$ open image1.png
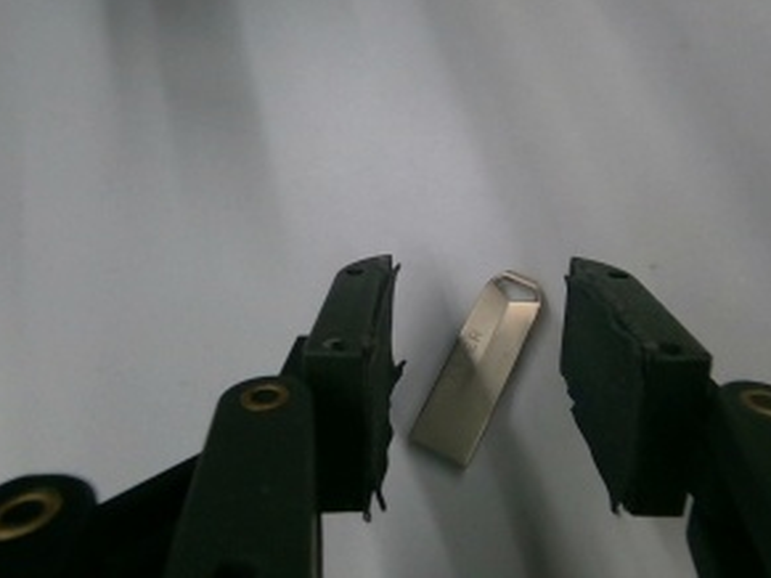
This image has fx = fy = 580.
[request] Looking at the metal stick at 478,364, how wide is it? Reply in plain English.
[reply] It's about 1.2cm across.
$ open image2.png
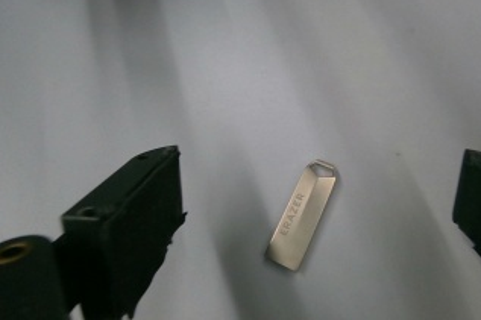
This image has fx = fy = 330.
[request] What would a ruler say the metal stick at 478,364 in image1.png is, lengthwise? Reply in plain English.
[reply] My estimate is 3.9cm.
